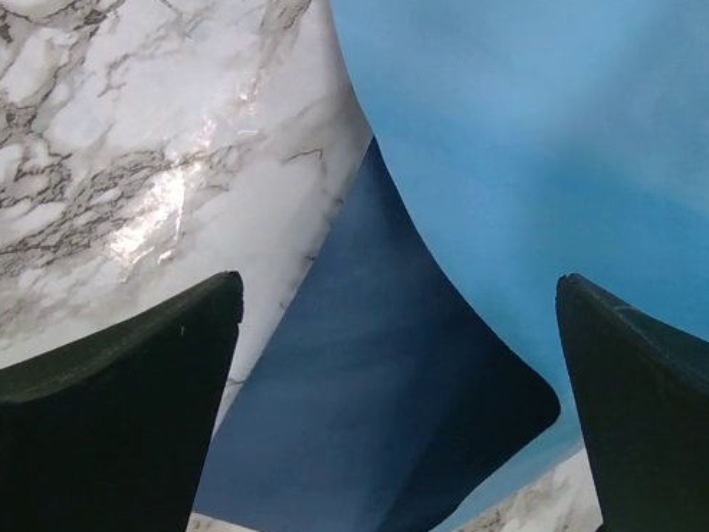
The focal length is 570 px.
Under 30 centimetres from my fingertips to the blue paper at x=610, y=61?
yes
